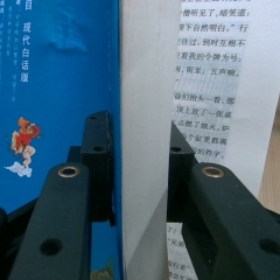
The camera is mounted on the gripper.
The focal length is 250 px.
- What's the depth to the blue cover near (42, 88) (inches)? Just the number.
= 6.3
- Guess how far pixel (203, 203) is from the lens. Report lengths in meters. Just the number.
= 0.071
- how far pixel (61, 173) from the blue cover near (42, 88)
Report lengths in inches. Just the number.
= 4.1
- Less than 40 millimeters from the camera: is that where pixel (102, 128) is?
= no
